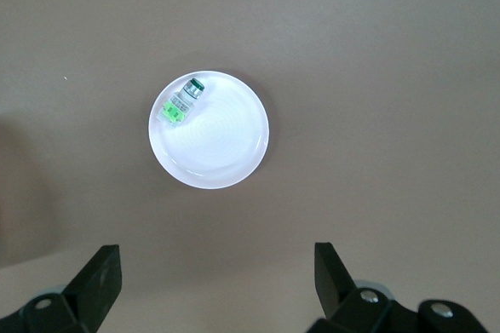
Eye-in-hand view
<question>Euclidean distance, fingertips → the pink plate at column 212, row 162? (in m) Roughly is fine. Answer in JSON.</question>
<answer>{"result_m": 0.36}</answer>
